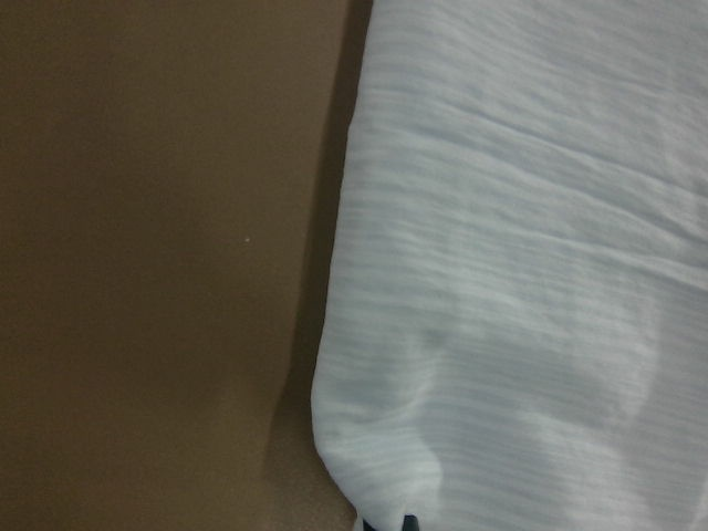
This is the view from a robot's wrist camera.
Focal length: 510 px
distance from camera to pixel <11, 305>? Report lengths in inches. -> 5.5 in
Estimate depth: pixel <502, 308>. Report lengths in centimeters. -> 16.2 cm
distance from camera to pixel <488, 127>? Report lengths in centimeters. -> 15.8 cm
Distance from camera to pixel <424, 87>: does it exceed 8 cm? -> yep
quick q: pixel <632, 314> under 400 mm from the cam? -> yep
